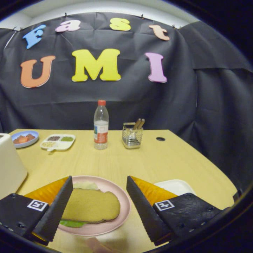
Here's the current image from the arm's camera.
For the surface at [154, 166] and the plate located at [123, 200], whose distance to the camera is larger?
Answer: surface at [154, 166]
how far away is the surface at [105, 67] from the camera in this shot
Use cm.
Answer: 69.9
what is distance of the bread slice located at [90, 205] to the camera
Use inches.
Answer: 7.3
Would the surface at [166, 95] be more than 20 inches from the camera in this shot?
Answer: Yes.
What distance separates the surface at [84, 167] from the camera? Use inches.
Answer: 13.6
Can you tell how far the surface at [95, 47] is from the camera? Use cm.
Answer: 62.3
